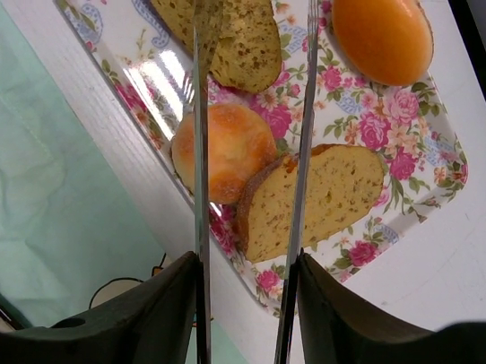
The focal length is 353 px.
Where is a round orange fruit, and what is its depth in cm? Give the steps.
Location: (383, 35)
Endpoints: (338, 43), (432, 43)
Size in pixels = 432 - 338 = 94 px
Real size ~ 6.4 cm
Depth = focal length * real size / size in pixels = 353 * 6.4 / 94 = 24.0 cm
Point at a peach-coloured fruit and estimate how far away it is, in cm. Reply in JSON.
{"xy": [231, 148], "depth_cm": 21.6}
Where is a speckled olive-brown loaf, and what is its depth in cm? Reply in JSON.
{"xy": [234, 35], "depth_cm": 21.5}
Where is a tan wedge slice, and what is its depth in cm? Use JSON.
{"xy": [324, 193], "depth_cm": 23.2}
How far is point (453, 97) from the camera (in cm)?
30.5
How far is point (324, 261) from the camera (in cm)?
28.7
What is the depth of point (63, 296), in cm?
23.5
